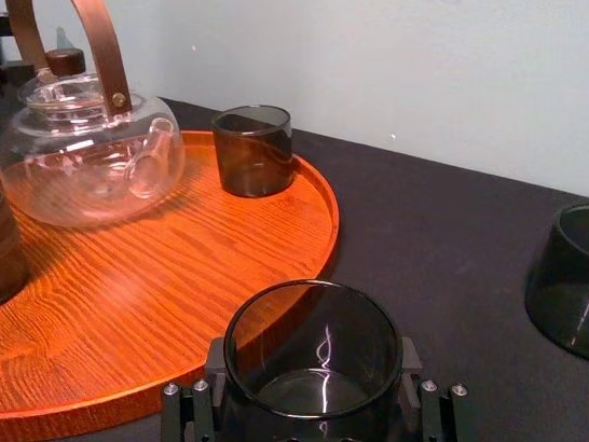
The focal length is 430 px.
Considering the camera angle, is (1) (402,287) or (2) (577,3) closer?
(1) (402,287)

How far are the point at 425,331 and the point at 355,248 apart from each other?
0.283 feet

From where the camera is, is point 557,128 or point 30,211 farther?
point 557,128

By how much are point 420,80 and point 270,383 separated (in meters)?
0.332

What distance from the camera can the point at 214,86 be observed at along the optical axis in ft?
1.924

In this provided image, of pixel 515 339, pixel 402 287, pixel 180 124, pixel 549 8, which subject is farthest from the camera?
pixel 180 124

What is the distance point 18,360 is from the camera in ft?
0.732

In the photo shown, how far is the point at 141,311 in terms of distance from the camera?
0.252 metres

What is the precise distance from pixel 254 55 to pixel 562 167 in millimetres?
358

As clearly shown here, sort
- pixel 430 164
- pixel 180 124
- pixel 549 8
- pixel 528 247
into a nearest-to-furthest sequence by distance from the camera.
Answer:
pixel 528 247 → pixel 549 8 → pixel 430 164 → pixel 180 124

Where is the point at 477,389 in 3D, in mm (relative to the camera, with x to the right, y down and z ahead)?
(88, 81, 201)

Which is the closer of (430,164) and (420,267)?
(420,267)

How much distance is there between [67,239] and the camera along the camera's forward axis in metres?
0.320

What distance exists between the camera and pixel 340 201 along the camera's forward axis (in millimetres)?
364

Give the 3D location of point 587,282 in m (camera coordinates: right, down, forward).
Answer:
(0.141, 0.030, 0.202)

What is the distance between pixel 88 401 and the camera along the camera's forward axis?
7.11 inches

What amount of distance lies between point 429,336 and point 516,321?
2.05 inches

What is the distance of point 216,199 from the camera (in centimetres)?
36.6

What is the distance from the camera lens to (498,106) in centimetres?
37.9

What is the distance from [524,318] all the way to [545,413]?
62 mm

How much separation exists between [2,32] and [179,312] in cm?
31.9

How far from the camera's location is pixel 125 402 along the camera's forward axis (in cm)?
18.5

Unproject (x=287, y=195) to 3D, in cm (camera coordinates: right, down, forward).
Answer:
(-0.6, -2.2, 36.6)
